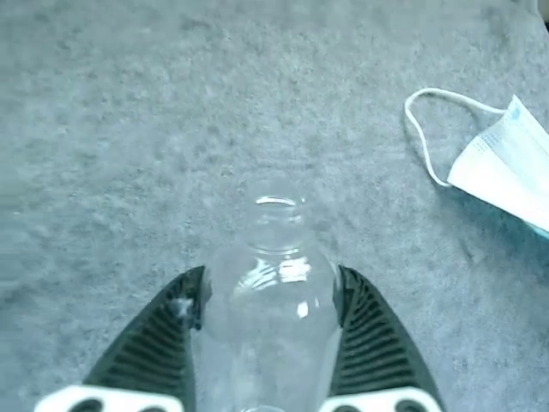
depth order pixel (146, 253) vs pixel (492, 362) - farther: pixel (492, 362)
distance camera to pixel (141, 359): 86 millimetres
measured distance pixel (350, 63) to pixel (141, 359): 232 millimetres
